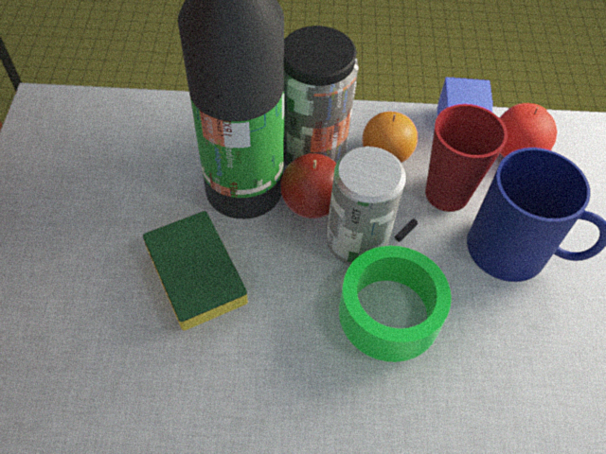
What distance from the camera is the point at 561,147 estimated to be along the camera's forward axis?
2.500ft

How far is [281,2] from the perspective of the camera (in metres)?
2.356

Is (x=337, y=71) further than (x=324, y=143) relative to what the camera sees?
No

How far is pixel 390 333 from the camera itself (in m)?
0.567

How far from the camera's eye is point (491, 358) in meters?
0.607

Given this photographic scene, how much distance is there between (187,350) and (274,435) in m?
0.117

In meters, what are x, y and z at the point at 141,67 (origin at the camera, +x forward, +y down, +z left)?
(2.138, -0.544, 0.551)

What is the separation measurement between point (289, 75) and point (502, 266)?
0.945ft

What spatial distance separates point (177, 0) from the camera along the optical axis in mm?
2343

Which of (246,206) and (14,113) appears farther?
(14,113)

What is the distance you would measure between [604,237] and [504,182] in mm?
109

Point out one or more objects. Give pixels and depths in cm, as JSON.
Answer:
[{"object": "cup", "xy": [457, 167], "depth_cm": 62.8}, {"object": "mug", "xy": [525, 235], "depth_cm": 58.6}]

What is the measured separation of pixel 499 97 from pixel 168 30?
3.888ft

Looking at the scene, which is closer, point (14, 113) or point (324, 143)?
point (324, 143)

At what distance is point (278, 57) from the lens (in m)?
0.531

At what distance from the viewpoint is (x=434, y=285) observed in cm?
59.9

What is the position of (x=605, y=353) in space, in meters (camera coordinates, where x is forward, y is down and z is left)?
(0.614, 0.124, -0.297)

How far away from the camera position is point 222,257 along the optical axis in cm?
63.0
